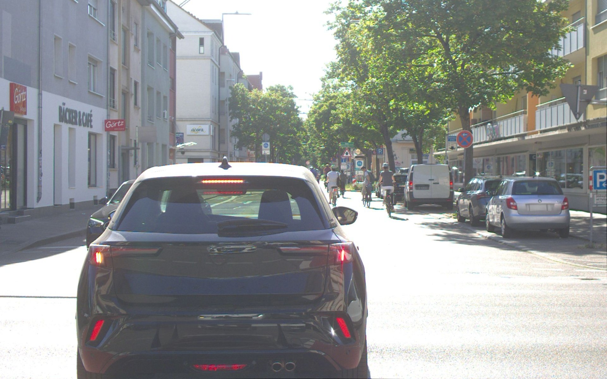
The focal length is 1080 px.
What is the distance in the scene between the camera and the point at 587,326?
34.2ft

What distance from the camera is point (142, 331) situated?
6.30m

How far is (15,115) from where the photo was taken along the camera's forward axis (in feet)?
88.3

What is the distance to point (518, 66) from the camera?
114 ft

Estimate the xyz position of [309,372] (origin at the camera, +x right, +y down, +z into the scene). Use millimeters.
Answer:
(46, 1060, 6193)

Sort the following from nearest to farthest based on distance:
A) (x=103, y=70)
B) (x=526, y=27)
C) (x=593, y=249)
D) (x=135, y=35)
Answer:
1. (x=593, y=249)
2. (x=526, y=27)
3. (x=103, y=70)
4. (x=135, y=35)

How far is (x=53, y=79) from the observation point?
109 feet

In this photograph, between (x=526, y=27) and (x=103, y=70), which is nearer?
(x=526, y=27)

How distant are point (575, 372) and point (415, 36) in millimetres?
27922

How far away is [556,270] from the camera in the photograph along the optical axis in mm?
17592

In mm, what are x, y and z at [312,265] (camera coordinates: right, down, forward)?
(63, 461, 6265)

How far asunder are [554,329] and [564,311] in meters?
1.32

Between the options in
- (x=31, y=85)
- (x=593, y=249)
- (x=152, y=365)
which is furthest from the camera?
(x=31, y=85)

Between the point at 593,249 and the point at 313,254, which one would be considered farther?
the point at 593,249

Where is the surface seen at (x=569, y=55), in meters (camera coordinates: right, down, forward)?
(9.38, -4.53, 37.97)

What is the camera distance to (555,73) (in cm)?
3905

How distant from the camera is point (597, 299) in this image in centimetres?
1269

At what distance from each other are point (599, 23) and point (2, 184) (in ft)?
75.7

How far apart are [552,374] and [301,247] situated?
280cm

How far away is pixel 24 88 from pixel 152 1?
971 inches

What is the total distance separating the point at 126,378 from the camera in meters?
6.20

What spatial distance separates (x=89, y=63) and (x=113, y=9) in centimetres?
522
